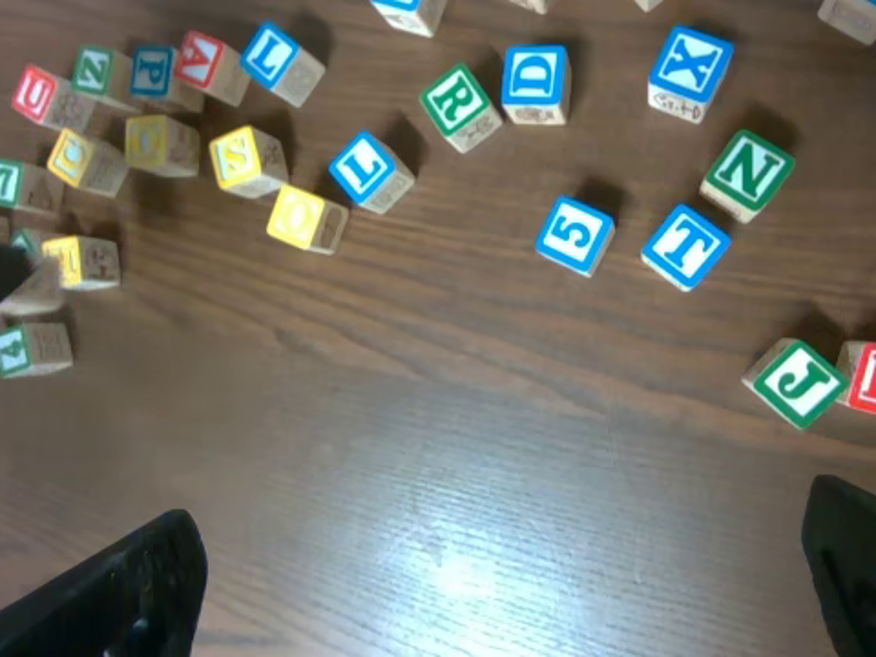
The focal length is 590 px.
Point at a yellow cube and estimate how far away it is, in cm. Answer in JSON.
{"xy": [309, 219], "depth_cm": 33.2}
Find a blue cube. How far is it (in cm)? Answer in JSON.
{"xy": [685, 249], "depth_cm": 27.8}
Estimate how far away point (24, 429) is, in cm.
42.8
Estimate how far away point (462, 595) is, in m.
0.34
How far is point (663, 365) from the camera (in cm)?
31.0
